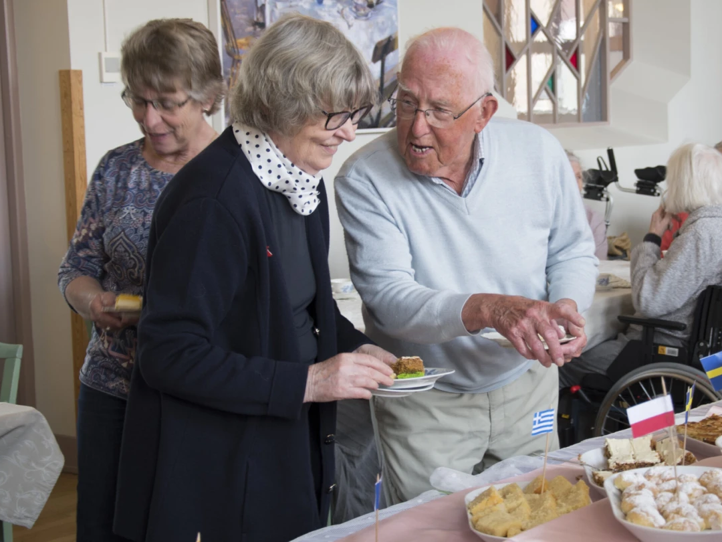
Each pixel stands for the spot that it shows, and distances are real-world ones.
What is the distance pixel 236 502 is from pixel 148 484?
0.15 m

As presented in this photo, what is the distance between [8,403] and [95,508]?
752mm

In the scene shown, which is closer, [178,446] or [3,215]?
[178,446]

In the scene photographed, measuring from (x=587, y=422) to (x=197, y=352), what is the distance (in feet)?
9.26

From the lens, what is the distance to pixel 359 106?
1536 millimetres

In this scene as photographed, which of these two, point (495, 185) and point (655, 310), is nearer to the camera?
point (495, 185)

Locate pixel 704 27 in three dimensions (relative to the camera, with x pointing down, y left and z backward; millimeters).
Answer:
(-2223, -3146, -8225)

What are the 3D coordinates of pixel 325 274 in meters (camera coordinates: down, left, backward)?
(0.01, 0.07, -1.66)

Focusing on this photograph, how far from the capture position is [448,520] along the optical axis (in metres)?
1.38

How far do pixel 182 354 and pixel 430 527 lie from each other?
460mm

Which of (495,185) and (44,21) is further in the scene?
(44,21)

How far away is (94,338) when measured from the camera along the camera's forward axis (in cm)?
201

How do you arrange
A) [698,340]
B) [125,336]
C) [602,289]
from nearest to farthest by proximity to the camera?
1. [125,336]
2. [698,340]
3. [602,289]

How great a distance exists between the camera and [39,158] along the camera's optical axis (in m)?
4.13

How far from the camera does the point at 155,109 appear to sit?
192 centimetres

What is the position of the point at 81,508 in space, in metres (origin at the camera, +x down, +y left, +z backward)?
(0.50, 0.59, -1.92)

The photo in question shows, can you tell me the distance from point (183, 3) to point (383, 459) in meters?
3.00

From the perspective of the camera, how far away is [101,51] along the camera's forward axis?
4.01m

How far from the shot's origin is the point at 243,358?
4.70 ft

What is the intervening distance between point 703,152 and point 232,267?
2880 millimetres

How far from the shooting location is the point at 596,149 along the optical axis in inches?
288

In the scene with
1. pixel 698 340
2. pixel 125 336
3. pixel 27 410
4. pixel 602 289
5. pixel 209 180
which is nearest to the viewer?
pixel 209 180

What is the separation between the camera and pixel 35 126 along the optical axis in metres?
4.12
